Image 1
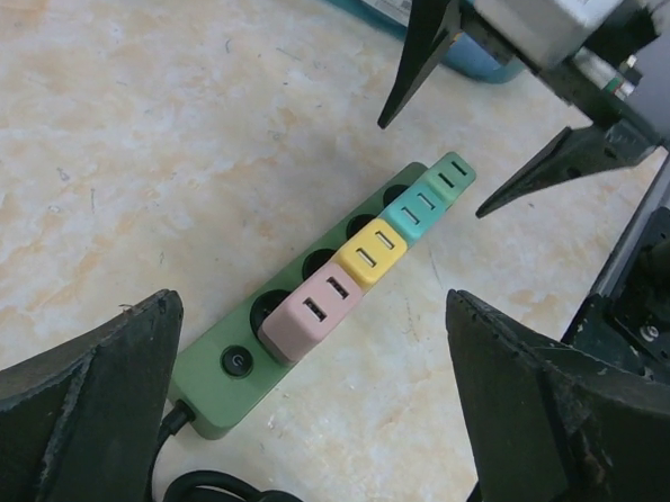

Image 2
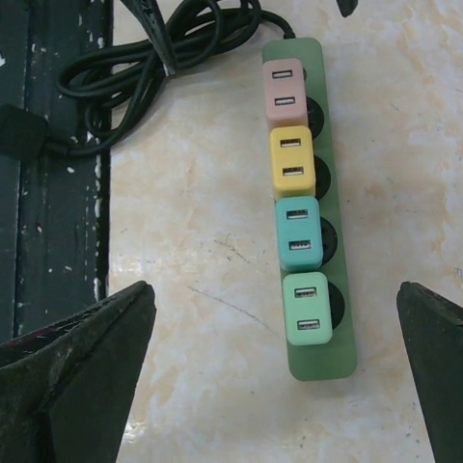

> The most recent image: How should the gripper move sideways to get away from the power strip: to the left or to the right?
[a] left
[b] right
a
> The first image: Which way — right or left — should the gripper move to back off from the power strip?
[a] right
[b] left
a
